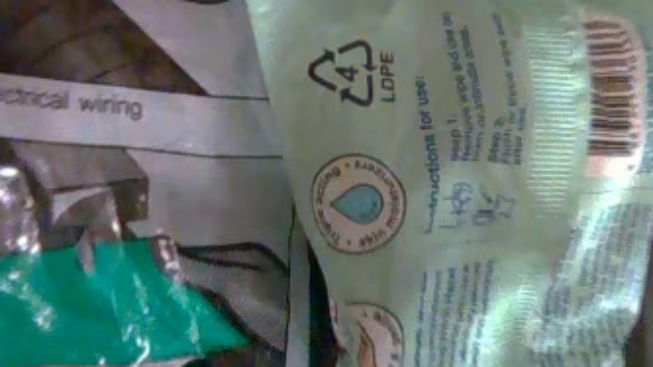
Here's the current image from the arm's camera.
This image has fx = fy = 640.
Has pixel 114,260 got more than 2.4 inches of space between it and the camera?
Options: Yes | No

Yes

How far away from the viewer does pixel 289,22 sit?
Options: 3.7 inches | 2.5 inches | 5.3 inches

3.7 inches

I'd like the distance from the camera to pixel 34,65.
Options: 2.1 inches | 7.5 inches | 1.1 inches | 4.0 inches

4.0 inches

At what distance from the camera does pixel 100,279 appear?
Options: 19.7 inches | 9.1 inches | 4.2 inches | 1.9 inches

4.2 inches

